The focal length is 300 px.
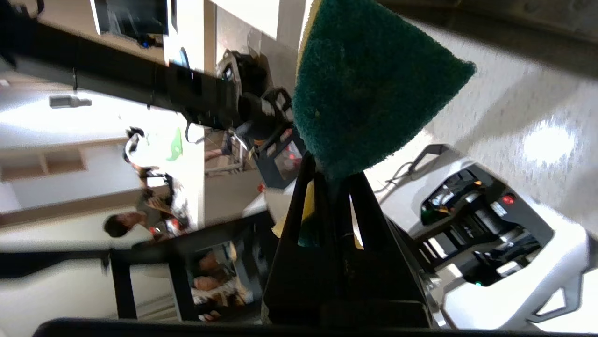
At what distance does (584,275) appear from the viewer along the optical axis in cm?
81.5

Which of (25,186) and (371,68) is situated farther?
(25,186)

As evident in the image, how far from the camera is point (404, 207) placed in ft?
3.87

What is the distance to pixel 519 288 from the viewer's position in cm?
87.7

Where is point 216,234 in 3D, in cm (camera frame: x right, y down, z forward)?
(-8.3, 6.3, 29.6)

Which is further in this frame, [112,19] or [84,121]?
[84,121]

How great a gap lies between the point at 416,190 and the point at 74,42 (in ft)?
3.46

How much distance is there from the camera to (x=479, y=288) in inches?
38.44

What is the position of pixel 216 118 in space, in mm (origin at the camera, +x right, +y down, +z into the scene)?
(-152, -92, 540)

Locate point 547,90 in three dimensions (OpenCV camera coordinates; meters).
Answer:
(0.201, -0.065, 0.243)

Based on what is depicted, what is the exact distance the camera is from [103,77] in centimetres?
44.0

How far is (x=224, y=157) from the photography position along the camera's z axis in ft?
11.23

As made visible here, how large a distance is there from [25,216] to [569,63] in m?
4.13

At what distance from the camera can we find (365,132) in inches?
3.81

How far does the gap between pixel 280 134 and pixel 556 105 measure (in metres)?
0.47

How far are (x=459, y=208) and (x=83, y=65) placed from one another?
3.470 feet

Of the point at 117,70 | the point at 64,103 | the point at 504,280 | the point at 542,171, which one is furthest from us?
the point at 64,103

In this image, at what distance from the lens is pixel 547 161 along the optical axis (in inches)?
9.92

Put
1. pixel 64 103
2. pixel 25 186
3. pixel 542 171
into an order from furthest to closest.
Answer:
pixel 25 186 > pixel 64 103 > pixel 542 171

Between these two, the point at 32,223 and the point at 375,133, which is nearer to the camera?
the point at 375,133

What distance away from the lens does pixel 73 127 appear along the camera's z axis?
2.95 meters

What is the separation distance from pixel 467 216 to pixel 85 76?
1.06 meters

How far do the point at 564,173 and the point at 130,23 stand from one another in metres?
1.40
